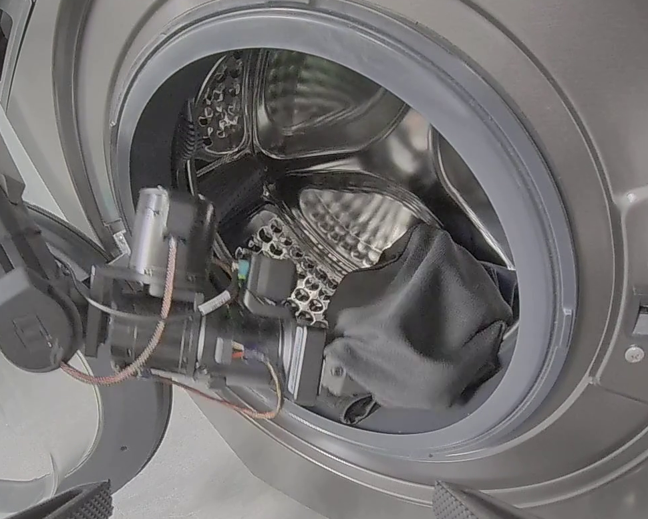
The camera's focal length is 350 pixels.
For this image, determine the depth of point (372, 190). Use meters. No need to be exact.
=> 0.49
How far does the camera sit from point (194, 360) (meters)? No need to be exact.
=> 0.20
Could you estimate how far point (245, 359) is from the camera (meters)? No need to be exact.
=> 0.21
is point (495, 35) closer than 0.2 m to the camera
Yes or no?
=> yes
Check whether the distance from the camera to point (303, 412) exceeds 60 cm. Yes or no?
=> no
